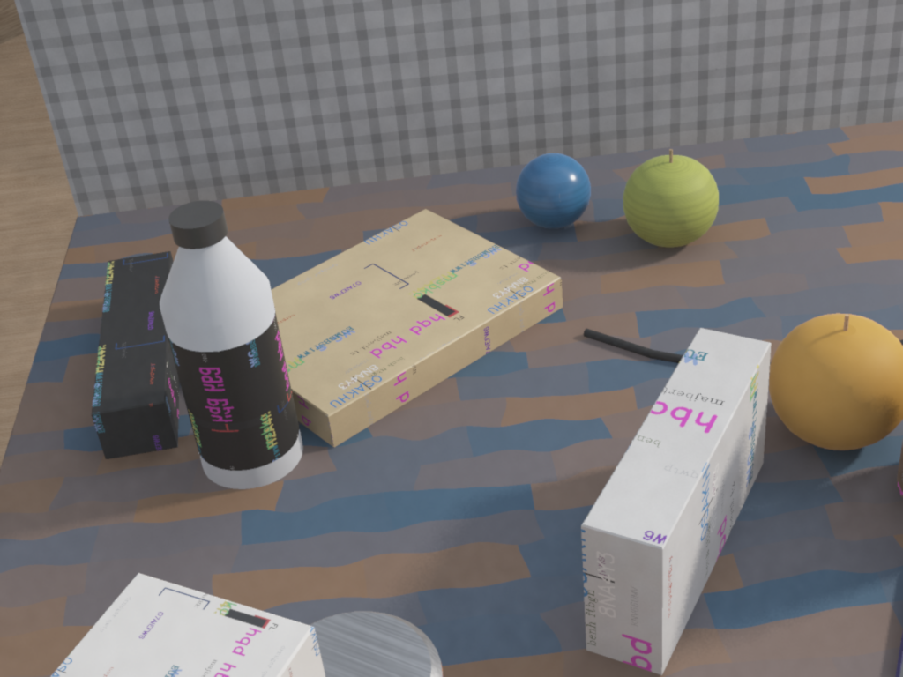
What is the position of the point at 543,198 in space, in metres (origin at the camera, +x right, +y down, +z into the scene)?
(0.068, -0.103, 0.965)

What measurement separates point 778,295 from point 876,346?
0.175 meters

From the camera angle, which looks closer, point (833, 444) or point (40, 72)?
point (833, 444)

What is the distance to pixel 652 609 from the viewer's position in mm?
626

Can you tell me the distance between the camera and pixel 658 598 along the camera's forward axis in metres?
0.619

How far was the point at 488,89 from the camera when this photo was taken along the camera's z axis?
3.581 feet

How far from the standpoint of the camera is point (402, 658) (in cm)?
53.4

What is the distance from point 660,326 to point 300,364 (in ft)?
0.802

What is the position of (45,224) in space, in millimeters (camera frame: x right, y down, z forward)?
(-849, -239, 2739)

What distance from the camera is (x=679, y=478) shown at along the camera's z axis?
2.085 ft

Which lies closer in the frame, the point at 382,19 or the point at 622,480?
the point at 622,480

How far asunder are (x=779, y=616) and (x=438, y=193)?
1.638 feet

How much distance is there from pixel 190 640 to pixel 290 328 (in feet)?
1.521

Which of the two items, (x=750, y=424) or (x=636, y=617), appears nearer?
(x=636, y=617)

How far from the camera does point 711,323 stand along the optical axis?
88.6cm

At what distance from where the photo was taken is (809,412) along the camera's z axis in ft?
2.421

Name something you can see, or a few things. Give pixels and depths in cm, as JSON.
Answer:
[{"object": "box", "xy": [675, 500], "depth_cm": 62.3}]

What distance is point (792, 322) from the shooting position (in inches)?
34.57
